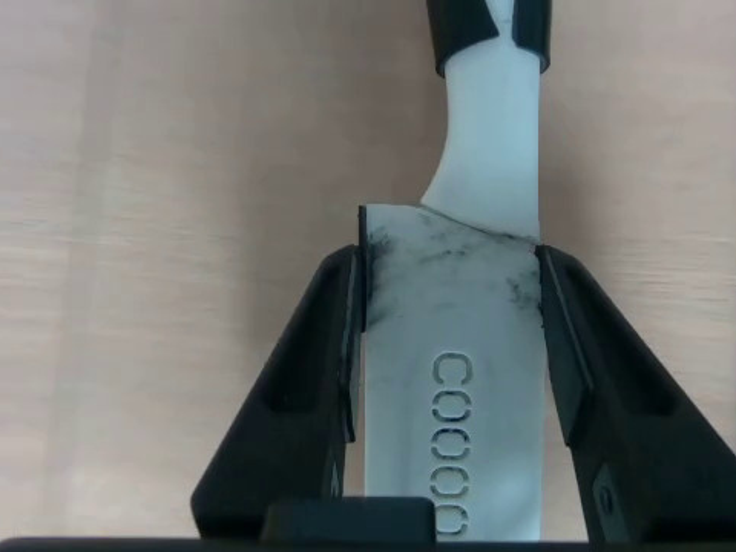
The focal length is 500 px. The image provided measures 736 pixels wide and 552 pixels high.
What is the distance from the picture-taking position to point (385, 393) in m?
0.122

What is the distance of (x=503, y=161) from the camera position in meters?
0.124

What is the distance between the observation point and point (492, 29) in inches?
4.81

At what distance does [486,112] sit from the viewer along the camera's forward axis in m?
0.124

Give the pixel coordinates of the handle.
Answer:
[491, 23]

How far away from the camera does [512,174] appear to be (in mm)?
123

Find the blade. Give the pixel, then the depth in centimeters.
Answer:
[485,131], 12.4 centimeters

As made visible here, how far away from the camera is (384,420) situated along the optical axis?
0.398ft
